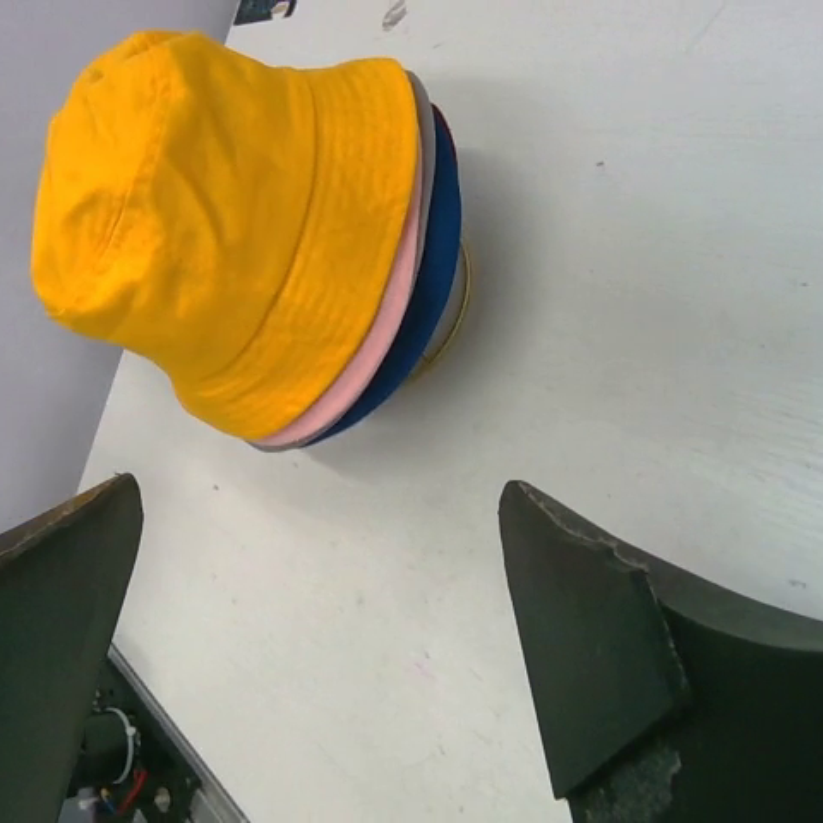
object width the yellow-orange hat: 178 millimetres
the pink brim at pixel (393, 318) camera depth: 338 millimetres
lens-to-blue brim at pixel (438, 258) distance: 349 millimetres
